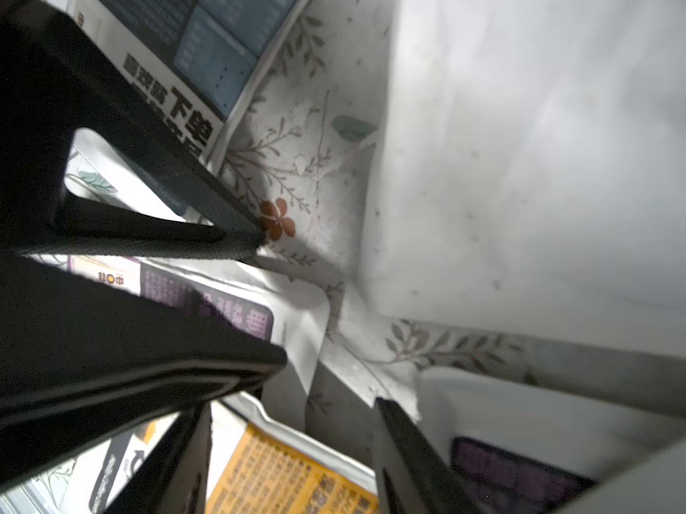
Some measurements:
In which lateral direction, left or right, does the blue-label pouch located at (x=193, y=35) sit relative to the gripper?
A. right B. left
B
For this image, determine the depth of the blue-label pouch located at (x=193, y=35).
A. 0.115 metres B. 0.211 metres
A
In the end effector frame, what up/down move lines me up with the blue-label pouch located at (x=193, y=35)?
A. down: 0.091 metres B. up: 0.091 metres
B
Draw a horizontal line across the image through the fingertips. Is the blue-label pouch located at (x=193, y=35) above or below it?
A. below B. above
B
